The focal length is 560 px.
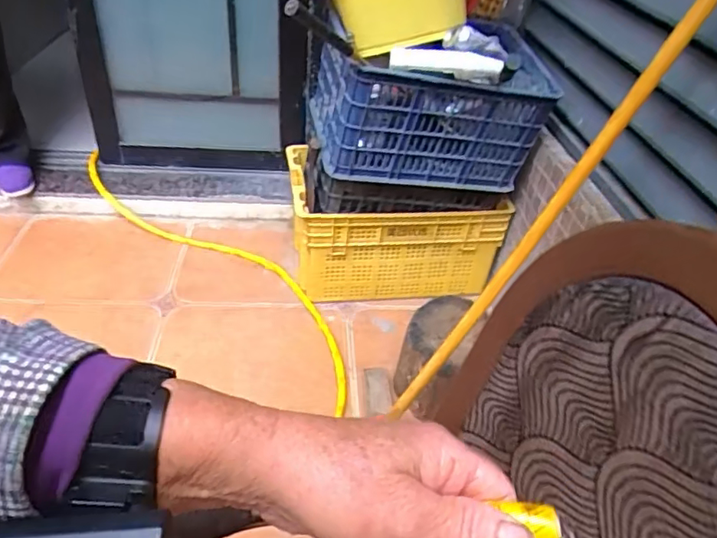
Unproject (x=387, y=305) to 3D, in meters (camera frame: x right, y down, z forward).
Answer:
(0.081, 0.103, 1.589)

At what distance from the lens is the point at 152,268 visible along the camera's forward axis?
1763mm

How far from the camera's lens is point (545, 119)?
1.217 m

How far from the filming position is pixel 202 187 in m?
2.023

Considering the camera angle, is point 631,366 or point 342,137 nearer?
point 631,366

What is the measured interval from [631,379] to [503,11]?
4.317 ft

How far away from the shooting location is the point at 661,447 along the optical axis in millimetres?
253

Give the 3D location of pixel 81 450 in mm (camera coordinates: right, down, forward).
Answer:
(-113, 74, 231)

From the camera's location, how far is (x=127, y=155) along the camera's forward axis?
6.696 ft

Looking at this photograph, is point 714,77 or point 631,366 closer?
point 631,366

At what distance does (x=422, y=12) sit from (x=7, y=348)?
117.6 centimetres

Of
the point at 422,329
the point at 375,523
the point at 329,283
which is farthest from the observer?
the point at 329,283

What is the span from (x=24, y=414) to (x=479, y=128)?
1142 mm

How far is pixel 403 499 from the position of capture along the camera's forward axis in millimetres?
238

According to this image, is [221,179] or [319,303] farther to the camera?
[221,179]

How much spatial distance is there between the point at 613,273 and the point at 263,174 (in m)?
1.813

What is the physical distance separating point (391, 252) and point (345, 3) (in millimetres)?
608

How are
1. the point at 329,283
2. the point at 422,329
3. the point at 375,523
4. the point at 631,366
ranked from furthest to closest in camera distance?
the point at 329,283 > the point at 422,329 > the point at 631,366 > the point at 375,523

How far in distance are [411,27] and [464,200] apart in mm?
420

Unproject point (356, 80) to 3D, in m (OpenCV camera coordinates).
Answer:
(-0.004, -0.378, 1.129)

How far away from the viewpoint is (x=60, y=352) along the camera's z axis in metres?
0.239

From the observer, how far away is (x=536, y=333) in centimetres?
31.4

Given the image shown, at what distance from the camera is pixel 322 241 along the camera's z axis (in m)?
1.449
